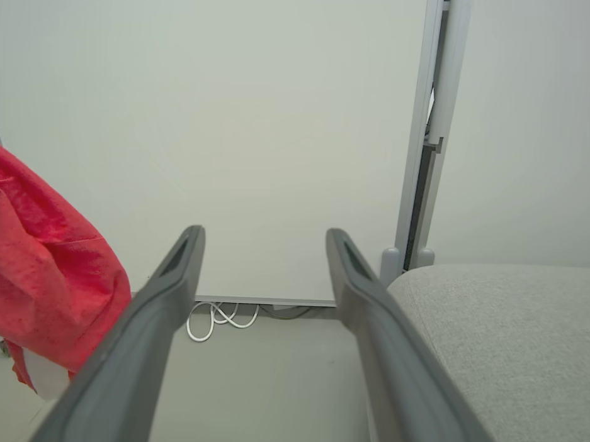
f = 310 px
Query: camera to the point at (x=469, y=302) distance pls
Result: about 0.392m
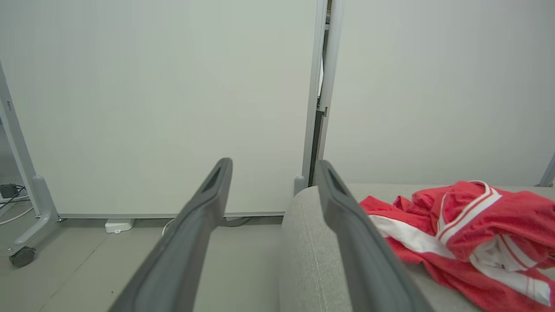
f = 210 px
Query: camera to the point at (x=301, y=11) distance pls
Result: about 0.605m
